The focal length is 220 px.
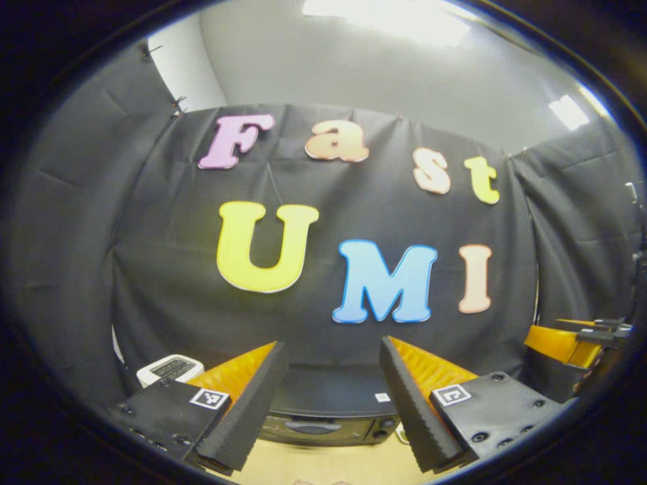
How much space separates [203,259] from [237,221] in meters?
0.203

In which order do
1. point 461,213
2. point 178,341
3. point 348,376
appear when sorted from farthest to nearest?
point 461,213, point 178,341, point 348,376

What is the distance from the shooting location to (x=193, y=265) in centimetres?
68.9

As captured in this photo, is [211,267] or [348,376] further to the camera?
[211,267]

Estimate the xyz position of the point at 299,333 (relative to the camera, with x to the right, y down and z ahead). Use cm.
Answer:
(-8.3, 35.6, 67.7)

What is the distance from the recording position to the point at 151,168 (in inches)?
27.94

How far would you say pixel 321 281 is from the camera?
724mm

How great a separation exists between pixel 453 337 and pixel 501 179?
1046 millimetres

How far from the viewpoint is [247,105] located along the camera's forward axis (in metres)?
0.876

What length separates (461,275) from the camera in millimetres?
755

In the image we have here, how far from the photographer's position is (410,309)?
28.05 inches

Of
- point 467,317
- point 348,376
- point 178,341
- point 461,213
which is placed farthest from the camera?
point 461,213

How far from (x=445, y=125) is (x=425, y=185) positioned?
1306mm

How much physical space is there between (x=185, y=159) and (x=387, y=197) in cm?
91.2

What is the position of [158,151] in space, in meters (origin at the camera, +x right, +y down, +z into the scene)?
(-0.809, -0.511, 0.732)

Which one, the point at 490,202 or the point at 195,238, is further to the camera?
the point at 490,202

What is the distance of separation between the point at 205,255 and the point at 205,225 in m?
0.129

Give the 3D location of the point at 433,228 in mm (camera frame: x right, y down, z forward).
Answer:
(446, -66, 797)

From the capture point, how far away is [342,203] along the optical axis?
0.788 metres

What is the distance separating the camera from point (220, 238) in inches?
28.42

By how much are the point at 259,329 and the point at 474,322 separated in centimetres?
88.4

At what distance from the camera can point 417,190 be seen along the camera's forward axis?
2.712 feet

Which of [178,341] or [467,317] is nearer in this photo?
[178,341]
